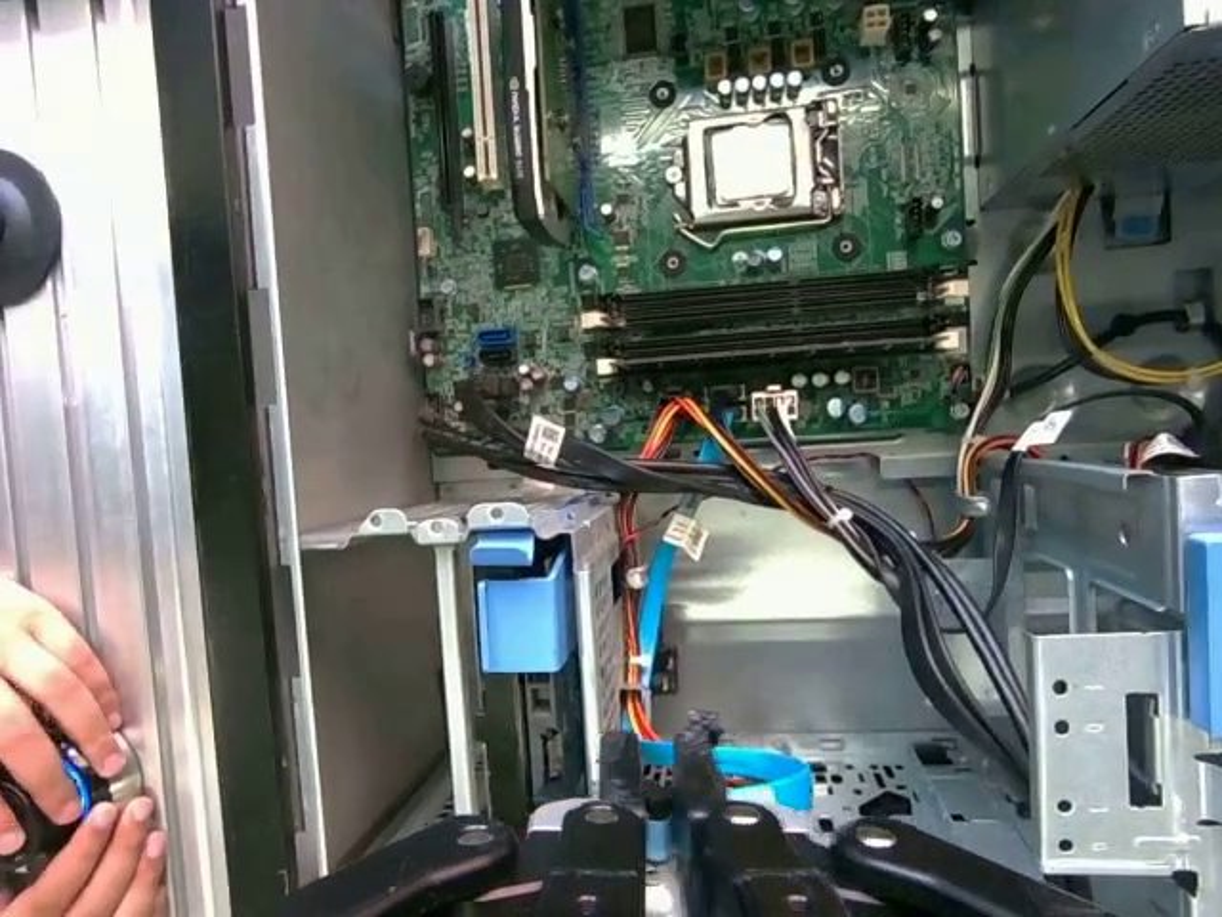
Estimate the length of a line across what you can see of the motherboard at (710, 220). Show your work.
Actual size ≈ 24.6 cm
Endpoints: (417, 225), (967, 217)
Size in the image = √((967 - 417)² + (225 - 217)²) = 550 px
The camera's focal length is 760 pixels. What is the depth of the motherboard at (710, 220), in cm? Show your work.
Distance from the camera = focal length × actual size / size in the image = 760 × 24.6 / 550 = 34.0 cm
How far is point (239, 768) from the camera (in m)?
0.208
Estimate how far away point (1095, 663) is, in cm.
18.3
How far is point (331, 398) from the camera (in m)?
0.275
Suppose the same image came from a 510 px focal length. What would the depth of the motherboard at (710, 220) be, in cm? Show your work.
Distance from the camera = focal length × actual size / size in the image = 510 × 24.6 / 550 = 22.8 cm
